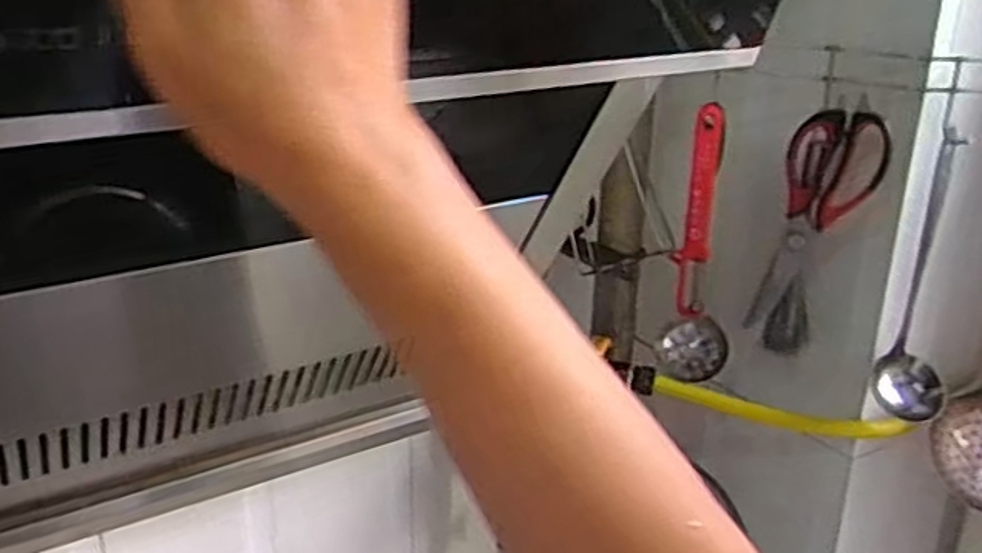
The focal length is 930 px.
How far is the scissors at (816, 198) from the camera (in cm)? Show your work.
Opposite edges: (871, 111), (761, 345)
Actual span parallel to the image plane ≈ 22.8 cm
Apparent span = √((871 − 761)² + (345 − 111)²) = 259 px
Distance = focal length × actual span ÷ apparent span = 930 × 22.8 ÷ 259 = 81.9 cm
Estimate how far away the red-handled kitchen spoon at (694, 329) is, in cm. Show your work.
Opposite edges: (701, 106), (706, 381)
Actual span parallel to the image plane ≈ 25.3 cm
Apparent span = √((706 − 701)² + (381 − 106)²) = 275 px
Distance = focal length × actual span ÷ apparent span = 930 × 25.3 ÷ 275 = 85.6 cm
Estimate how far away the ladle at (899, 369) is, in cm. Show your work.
Opposite edges: (944, 127), (917, 422)
Actual span parallel to the image plane ≈ 25.8 cm
Apparent span = √((944 − 917)² + (422 − 127)²) = 296 px
Distance = focal length × actual span ÷ apparent span = 930 × 25.8 ÷ 296 = 81.1 cm
